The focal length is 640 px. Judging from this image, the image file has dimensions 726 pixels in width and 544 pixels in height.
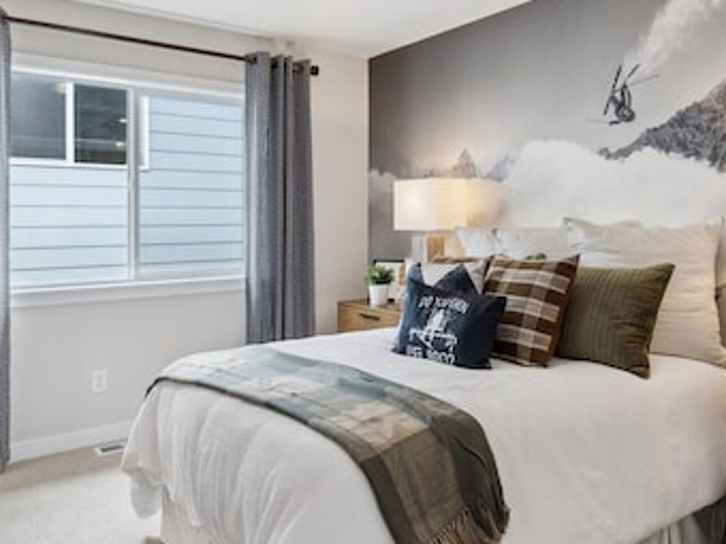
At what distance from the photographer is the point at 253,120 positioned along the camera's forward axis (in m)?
4.01

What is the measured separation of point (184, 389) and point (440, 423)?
0.97 meters

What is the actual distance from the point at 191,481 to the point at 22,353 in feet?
6.51

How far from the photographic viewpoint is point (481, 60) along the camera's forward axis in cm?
369

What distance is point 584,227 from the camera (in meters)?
2.87

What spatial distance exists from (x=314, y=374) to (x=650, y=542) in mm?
1241

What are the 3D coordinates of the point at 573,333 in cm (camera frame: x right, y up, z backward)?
(79, -23, -238)

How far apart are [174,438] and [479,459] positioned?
106 cm

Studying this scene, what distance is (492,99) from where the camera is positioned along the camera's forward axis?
143 inches

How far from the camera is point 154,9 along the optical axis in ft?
11.9

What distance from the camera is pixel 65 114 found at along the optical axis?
12.0 feet

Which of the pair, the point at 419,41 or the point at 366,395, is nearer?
the point at 366,395

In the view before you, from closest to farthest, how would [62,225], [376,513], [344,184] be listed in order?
[376,513] → [62,225] → [344,184]

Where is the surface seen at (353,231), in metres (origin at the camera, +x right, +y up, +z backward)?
(-0.06, 0.31, -4.64)

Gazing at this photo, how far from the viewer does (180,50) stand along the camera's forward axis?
385 cm

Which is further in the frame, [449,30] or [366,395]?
[449,30]

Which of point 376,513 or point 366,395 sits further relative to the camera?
point 366,395

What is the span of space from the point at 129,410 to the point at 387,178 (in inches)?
87.4

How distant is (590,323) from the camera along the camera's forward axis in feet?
7.70

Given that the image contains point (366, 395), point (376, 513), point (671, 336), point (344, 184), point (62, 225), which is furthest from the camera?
point (344, 184)

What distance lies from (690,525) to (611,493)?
0.61m

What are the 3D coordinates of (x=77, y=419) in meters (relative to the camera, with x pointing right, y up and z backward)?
(-1.58, -0.80, -3.75)

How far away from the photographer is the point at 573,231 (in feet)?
9.46
